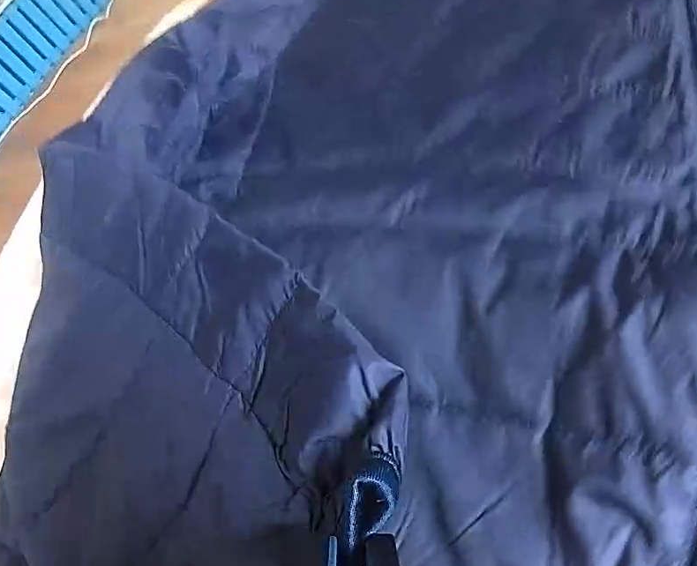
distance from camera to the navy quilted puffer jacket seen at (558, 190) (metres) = 0.166
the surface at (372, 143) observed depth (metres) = 0.216
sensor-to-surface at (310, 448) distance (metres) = 0.142
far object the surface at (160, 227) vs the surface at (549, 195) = surface at (160, 227)
